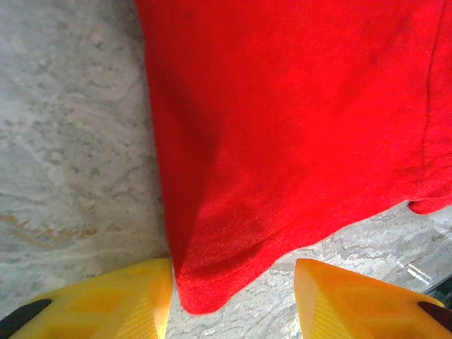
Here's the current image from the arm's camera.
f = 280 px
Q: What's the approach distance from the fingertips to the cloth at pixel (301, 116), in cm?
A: 1.9 cm
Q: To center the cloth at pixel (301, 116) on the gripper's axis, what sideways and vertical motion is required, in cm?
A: 2.2 cm to the right / 4.9 cm up
